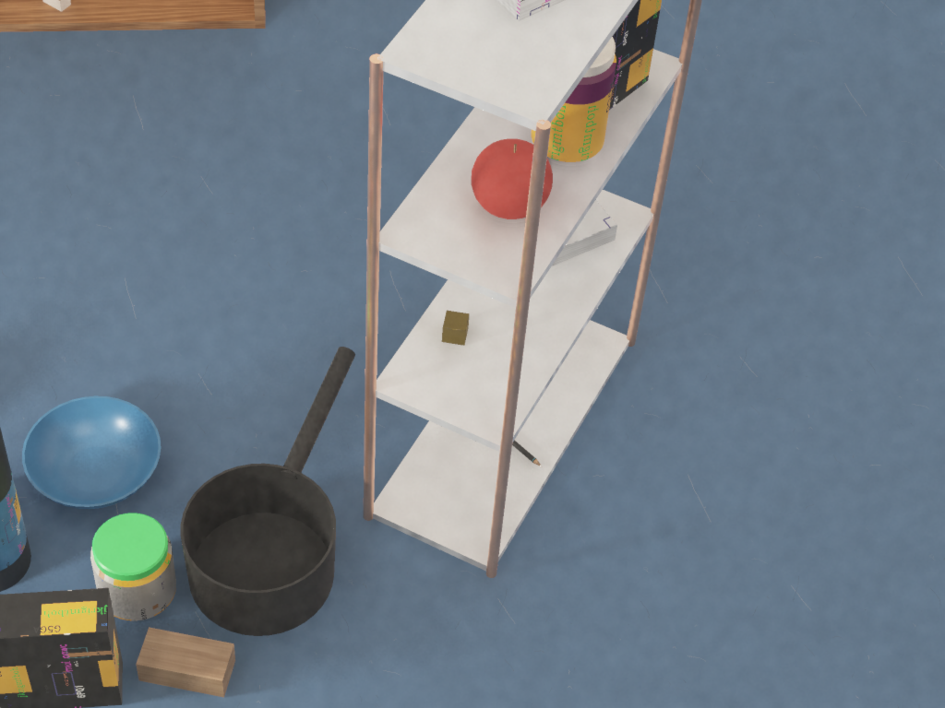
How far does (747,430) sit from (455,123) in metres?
0.633

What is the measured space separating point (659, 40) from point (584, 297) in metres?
0.775

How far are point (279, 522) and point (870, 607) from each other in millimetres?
687

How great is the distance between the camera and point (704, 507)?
2171mm

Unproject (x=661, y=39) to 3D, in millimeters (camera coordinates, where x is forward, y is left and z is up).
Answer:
(2694, -278, 464)

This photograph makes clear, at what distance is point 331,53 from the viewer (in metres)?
2.637

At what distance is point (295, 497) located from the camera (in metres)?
2.091

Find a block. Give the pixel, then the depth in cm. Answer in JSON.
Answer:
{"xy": [185, 662], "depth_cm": 196.3}

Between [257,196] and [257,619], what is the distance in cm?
67.5

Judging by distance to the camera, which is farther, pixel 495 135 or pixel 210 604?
pixel 210 604

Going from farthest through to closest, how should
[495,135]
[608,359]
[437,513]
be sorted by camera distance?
1. [608,359]
2. [437,513]
3. [495,135]

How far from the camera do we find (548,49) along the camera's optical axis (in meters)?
1.607

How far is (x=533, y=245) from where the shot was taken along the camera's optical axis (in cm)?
165.7

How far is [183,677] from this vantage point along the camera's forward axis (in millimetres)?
1961

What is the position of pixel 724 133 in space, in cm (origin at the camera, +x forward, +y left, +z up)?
(257.6, -35.5, 31.1)

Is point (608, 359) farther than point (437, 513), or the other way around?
point (608, 359)

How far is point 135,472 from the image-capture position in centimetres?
214.9

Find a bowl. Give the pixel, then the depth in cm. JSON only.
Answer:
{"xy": [91, 452], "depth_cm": 216.8}

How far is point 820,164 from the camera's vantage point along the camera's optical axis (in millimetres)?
2547
